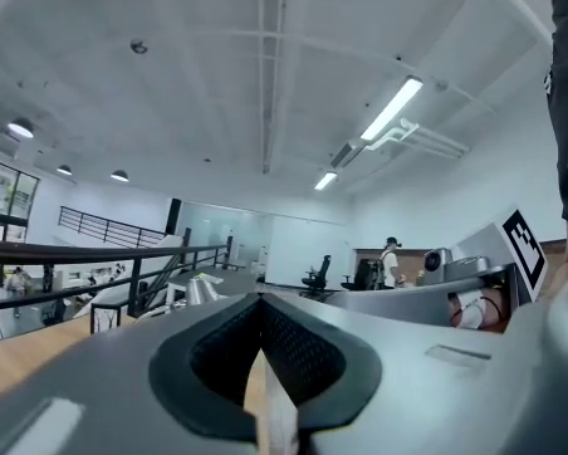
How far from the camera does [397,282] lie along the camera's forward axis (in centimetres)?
348.0

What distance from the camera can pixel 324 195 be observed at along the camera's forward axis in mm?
5713

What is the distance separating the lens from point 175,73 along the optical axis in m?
2.04

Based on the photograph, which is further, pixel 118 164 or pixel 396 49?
pixel 118 164

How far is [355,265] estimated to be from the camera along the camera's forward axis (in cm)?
555.8

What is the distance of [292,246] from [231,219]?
6.672 feet

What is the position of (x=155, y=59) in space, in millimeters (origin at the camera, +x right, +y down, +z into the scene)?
(-1822, -2403, 1707)

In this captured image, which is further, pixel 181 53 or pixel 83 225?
pixel 83 225

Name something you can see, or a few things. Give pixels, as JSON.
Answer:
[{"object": "lamp", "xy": [195, 290]}]

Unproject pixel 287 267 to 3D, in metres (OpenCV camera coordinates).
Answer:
(0.101, 1.158, 5.570)

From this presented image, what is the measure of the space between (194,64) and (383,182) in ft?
15.34

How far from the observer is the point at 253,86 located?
94.53 inches

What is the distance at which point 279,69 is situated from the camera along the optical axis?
1.93 m

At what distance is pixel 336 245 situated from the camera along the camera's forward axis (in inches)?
223.48

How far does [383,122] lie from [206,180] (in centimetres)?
479.4

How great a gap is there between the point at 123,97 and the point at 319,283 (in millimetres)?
6154

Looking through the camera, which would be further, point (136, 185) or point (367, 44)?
point (136, 185)

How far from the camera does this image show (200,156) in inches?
203.23
